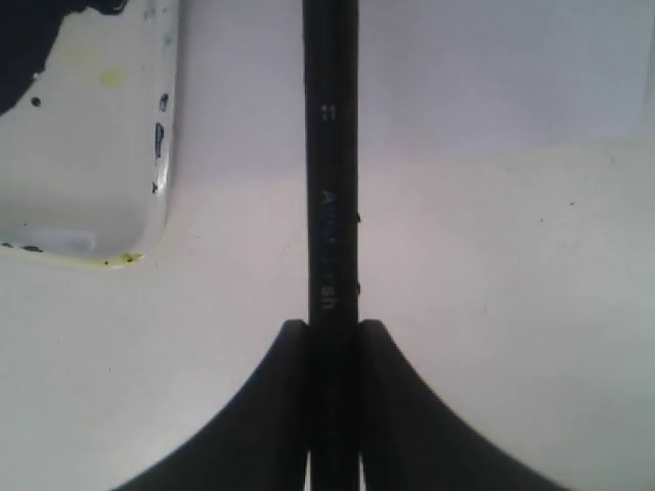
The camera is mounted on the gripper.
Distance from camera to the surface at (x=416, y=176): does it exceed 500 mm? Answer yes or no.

no

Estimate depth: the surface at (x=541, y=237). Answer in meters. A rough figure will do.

Roughly 0.21 m.

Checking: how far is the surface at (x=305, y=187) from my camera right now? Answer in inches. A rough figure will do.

8 in or so.

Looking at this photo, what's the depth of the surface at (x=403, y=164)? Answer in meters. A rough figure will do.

0.20 m.

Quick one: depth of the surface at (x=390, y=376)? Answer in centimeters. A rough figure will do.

9 cm or so.

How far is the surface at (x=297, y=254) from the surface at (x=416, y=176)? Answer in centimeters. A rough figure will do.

It comes to 6 cm.

